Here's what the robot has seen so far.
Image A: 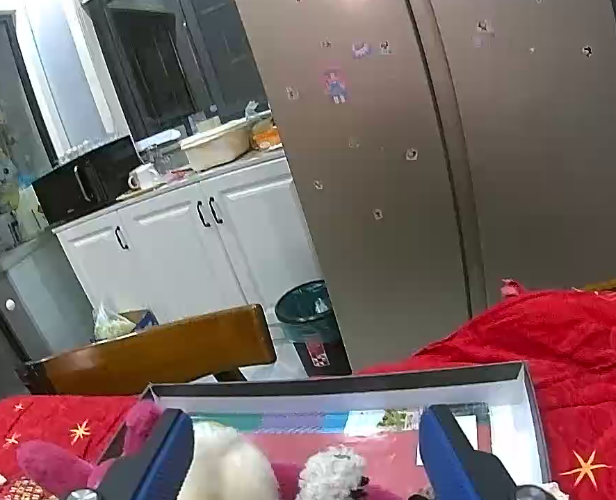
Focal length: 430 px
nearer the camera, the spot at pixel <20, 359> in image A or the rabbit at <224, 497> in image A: rabbit at <224, 497> in image A
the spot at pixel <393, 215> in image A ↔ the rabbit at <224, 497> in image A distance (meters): 0.963
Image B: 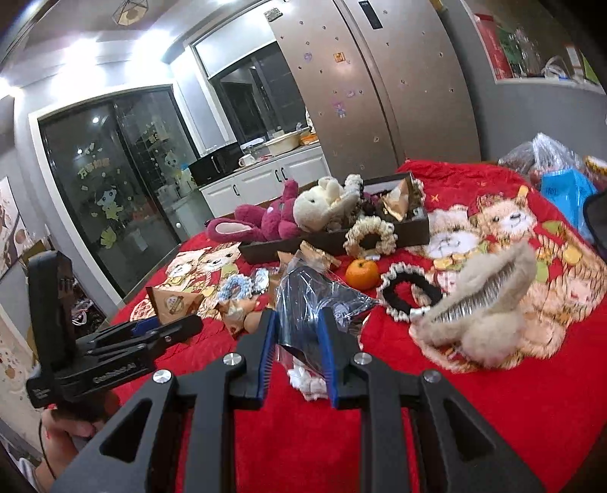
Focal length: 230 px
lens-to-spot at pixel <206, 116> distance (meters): 2.018
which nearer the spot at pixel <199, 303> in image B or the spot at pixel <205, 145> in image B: spot at pixel <199, 303> in image B
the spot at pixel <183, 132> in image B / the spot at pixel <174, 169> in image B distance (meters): 0.497
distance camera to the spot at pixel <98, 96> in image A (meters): 1.909
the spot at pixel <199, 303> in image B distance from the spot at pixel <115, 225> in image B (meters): 1.786
